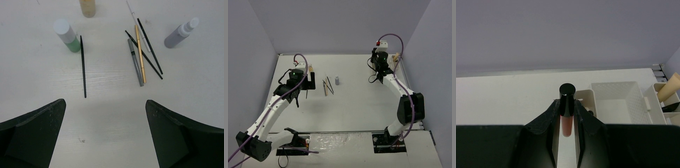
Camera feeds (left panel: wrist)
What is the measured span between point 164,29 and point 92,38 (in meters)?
0.195

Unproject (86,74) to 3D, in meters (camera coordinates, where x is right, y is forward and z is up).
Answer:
(-0.063, 0.352, 0.029)

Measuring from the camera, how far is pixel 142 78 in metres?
0.359

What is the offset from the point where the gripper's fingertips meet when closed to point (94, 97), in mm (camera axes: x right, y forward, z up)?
(-35, 201, -13)

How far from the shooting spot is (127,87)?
0.356 meters

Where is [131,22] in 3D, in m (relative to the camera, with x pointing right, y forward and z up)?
(0.055, 0.365, 0.170)

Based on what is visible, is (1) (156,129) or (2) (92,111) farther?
(2) (92,111)

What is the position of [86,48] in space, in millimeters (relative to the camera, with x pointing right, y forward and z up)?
(-64, 355, 98)

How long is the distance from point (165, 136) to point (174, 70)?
1.014 feet

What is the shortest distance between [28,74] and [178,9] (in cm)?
43.6

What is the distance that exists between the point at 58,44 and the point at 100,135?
256 mm

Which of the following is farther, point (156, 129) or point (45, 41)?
point (45, 41)

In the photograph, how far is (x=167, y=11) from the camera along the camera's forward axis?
372 mm

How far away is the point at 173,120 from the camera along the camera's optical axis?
87 millimetres

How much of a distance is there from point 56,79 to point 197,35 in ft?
1.307

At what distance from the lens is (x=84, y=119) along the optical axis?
346mm

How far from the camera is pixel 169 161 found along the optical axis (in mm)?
92

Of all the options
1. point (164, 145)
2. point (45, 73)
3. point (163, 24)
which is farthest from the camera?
point (163, 24)

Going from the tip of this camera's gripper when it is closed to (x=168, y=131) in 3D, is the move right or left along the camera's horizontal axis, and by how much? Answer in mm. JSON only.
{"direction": "right", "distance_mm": 45}

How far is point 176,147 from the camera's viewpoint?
0.081 m

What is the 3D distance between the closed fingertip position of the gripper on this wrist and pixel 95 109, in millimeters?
207

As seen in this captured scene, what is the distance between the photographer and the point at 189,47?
370mm

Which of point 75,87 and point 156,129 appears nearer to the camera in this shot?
point 156,129

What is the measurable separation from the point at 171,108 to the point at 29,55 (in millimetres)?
392

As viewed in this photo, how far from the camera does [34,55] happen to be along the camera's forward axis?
0.346 meters

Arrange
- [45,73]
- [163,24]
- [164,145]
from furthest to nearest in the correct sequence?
[163,24] > [45,73] > [164,145]

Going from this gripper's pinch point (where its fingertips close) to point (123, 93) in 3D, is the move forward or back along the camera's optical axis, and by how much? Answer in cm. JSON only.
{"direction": "forward", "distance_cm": 20.5}
